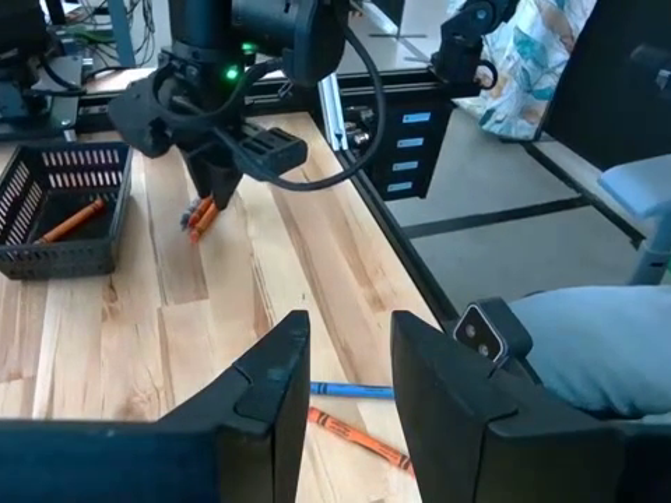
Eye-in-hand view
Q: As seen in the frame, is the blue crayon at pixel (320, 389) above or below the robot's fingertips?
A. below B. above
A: A
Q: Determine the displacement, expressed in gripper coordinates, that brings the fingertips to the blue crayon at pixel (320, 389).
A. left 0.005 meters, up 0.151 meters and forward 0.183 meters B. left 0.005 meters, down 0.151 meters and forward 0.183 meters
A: B
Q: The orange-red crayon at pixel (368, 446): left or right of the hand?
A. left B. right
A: B
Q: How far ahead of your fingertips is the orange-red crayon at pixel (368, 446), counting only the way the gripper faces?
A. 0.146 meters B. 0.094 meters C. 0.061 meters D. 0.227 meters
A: A
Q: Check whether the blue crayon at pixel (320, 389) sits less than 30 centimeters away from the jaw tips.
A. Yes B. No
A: A
